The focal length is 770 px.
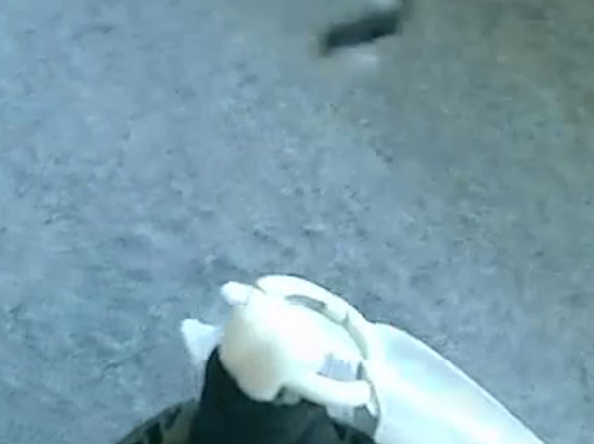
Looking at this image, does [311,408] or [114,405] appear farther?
[114,405]

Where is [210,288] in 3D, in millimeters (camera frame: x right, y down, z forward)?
(-37, 29, 330)

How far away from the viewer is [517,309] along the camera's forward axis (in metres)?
0.360

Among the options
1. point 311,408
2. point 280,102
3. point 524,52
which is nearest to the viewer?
point 311,408

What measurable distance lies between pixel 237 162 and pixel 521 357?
160 mm

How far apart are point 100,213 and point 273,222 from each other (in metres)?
0.078

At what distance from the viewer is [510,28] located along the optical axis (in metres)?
0.482

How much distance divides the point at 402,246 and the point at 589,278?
0.097 m

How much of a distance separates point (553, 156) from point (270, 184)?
0.536 feet

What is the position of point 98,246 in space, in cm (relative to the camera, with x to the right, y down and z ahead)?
(-8.5, 1.0, 33.1)

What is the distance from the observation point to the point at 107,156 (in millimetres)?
359

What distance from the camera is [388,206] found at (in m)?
0.379

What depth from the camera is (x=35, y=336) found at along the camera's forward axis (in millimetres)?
301

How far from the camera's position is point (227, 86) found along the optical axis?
0.401m

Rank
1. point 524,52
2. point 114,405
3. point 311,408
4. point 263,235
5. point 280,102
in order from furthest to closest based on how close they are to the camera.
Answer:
point 524,52 > point 280,102 > point 263,235 > point 114,405 > point 311,408

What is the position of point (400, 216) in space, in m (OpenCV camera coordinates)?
(0.051, -0.002, 0.377)

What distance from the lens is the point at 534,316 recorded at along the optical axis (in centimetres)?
36.0

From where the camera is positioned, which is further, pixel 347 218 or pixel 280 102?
pixel 280 102

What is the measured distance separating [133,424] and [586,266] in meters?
0.234

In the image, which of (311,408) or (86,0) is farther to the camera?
(86,0)

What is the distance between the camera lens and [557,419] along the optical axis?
330mm

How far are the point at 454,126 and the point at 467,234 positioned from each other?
71 mm

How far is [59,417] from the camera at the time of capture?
28.4 cm
